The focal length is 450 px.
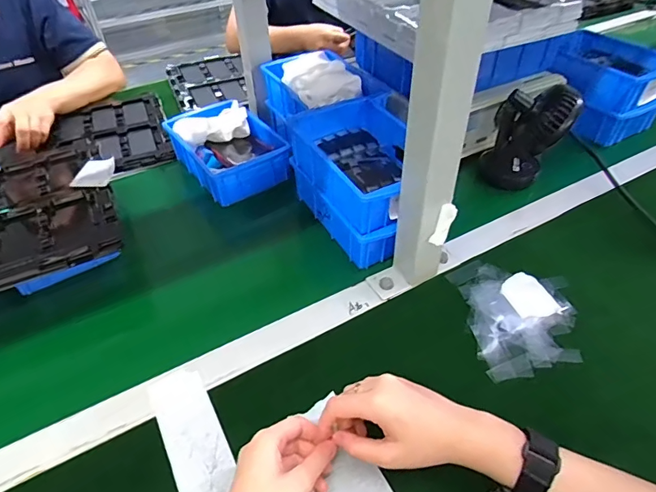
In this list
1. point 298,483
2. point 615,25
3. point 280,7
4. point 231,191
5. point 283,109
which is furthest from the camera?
point 615,25

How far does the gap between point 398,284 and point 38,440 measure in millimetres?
423

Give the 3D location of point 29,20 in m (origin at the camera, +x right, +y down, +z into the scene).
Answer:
(-0.608, -0.459, 0.918)

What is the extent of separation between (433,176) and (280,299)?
45.7 cm

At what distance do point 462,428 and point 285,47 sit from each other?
3.295 ft

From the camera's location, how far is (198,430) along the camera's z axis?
0.43 meters

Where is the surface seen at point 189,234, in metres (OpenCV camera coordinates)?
(-0.245, -0.021, 0.798)

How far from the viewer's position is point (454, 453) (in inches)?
14.11

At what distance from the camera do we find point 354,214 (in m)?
0.53

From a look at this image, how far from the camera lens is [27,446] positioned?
1.496 ft

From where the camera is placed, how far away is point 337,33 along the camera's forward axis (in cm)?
101.6

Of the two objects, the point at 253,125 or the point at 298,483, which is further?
the point at 253,125

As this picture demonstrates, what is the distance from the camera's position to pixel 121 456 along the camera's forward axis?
40.8cm

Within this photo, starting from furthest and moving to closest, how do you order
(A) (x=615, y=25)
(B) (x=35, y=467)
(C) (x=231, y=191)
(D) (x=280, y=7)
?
(A) (x=615, y=25)
(D) (x=280, y=7)
(C) (x=231, y=191)
(B) (x=35, y=467)

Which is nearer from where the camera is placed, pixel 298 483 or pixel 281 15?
pixel 298 483

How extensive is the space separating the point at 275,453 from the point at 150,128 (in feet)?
2.30

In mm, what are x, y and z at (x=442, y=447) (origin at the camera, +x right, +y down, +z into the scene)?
(91, 160, 359)

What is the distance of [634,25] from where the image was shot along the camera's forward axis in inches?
74.35

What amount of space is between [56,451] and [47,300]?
0.830 ft

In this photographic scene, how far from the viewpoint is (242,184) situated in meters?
0.68

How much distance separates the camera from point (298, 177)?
2.135 ft

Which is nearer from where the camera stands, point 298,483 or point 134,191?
point 298,483

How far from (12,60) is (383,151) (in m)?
0.82
